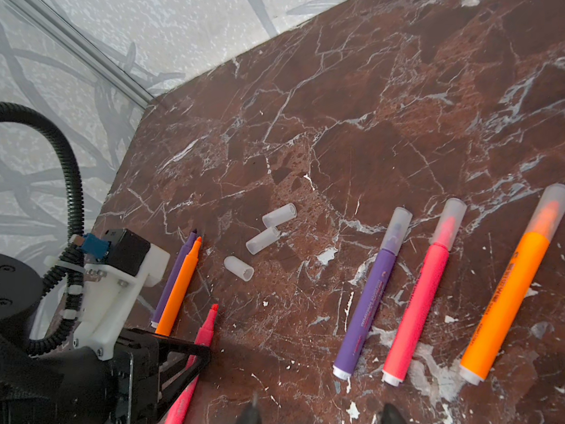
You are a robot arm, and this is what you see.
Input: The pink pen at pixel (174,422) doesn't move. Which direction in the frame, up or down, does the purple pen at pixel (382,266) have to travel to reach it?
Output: Down
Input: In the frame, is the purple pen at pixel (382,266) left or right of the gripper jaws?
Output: Right
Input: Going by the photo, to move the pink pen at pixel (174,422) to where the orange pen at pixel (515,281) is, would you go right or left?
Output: Right
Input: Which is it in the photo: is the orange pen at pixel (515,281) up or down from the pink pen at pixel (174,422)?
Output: Up
